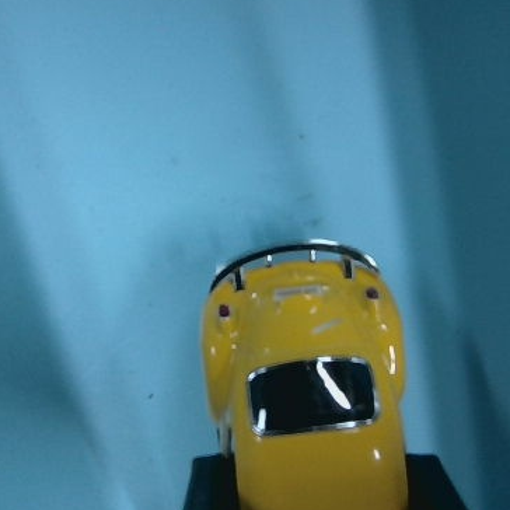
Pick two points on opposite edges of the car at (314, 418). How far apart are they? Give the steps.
Physical size ≈ 4.3 cm
Endpoints: (214, 422), (403, 416)
Apparent size = sqrt((403 - 214)^2 + (422 - 416)^2) = 189 px
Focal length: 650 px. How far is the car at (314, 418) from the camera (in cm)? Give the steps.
Depth = focal length * physical size / apparent size = 650 * 4.3 / 189 = 14.8 cm
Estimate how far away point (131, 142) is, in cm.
16.7
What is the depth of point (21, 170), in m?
0.167
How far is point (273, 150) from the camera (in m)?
0.169
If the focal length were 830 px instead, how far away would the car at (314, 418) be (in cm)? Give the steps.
Depth = focal length * physical size / apparent size = 830 * 4.3 / 189 = 18.9 cm
